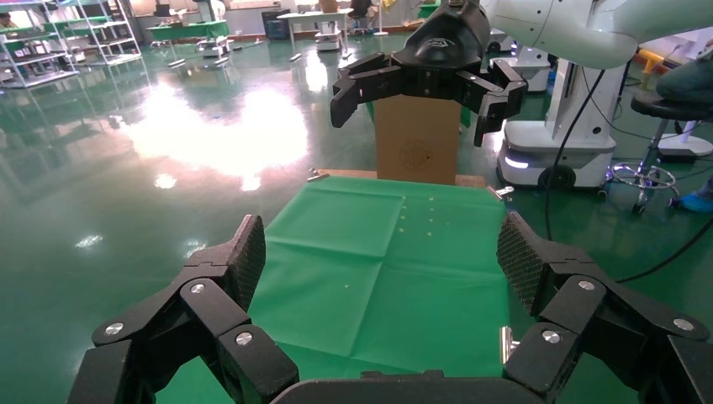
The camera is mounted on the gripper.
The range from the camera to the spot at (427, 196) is 1.00m.
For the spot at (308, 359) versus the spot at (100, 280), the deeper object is the spot at (100, 280).
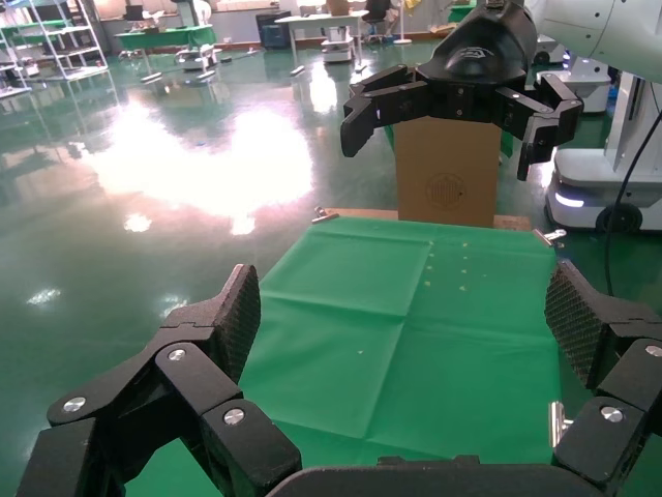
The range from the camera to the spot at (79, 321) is 1.92m.
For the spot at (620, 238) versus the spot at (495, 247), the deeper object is the spot at (620, 238).
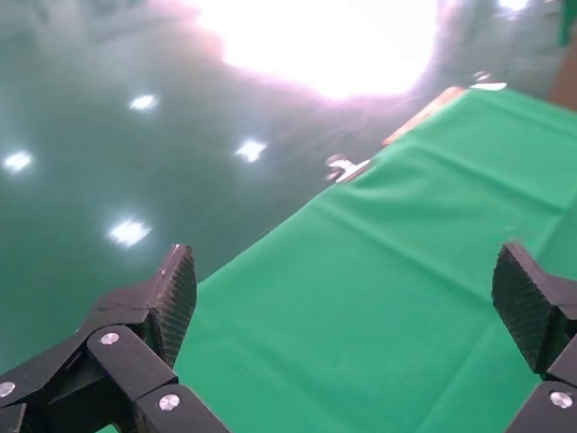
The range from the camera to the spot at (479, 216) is 0.71m.
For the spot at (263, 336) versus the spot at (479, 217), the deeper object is the spot at (479, 217).
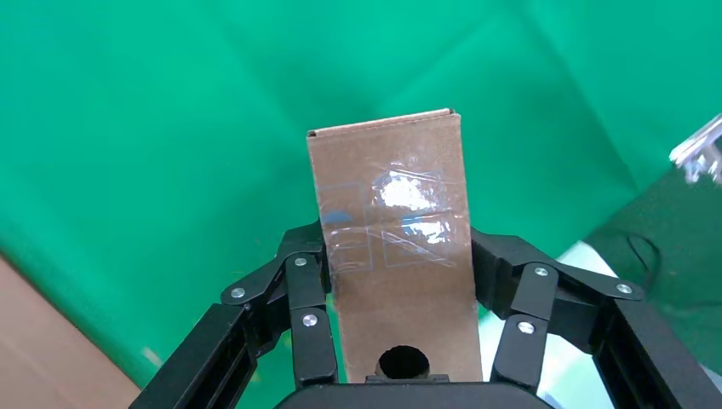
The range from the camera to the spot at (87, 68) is 0.31m.
